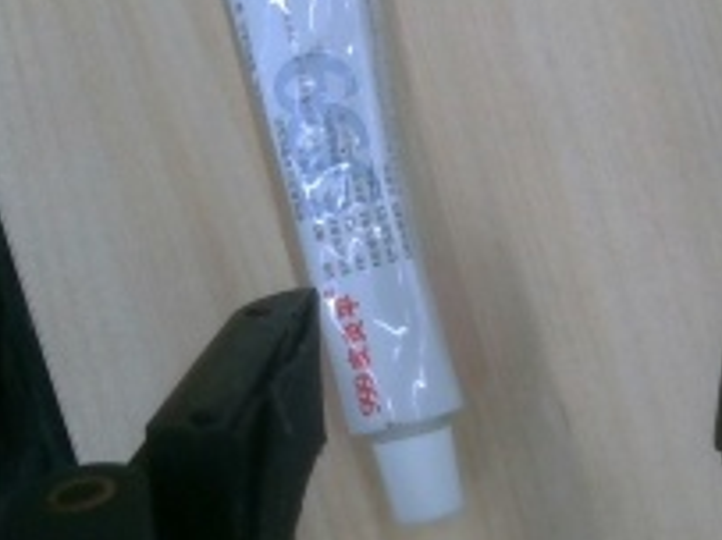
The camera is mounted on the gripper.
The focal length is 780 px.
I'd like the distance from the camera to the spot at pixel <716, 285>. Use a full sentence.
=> The z-distance from the camera to the spot at pixel <716, 285> is 15.1cm.
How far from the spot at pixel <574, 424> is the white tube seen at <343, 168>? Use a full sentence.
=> A string stretched from the white tube seen at <343, 168> to the spot at pixel <574, 424> would measure 6.9cm.
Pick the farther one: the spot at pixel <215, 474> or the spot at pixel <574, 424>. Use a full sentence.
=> As for the spot at pixel <215, 474> and the spot at pixel <574, 424>, the farther away is the spot at pixel <574, 424>.
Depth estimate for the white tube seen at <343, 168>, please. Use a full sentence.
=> The distance between the lens and the white tube seen at <343, 168> is 13.9cm.
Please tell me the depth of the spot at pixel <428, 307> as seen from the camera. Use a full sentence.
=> The range from the camera to the spot at pixel <428, 307> is 13.7cm.
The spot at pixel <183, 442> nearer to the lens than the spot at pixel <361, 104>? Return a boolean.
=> true
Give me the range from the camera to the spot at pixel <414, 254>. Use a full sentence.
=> From where the picture was taken, the spot at pixel <414, 254> is about 13.7cm away.
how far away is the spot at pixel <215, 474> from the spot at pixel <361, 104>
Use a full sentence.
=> As the crow flies, the spot at pixel <361, 104> to the spot at pixel <215, 474> is 8.4cm.
